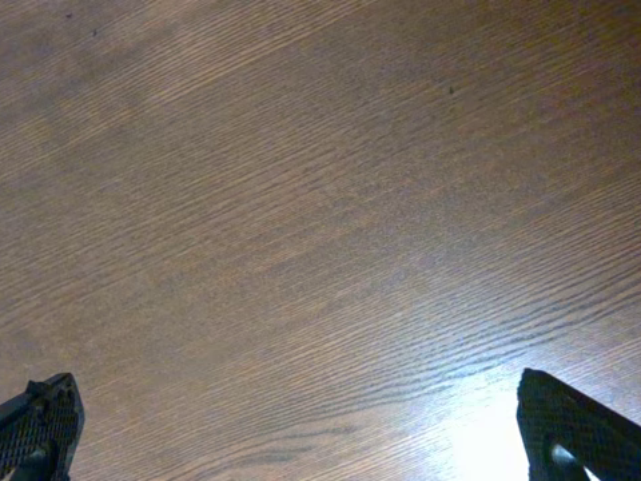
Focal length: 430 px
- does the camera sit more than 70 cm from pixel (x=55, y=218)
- No.
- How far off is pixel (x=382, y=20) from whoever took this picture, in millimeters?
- About 317 mm.
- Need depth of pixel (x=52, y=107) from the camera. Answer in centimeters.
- About 30.5 cm.
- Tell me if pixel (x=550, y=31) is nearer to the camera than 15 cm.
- No.
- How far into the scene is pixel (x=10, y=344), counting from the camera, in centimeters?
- About 30.4 cm.
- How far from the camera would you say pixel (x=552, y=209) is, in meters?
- About 0.323 m.
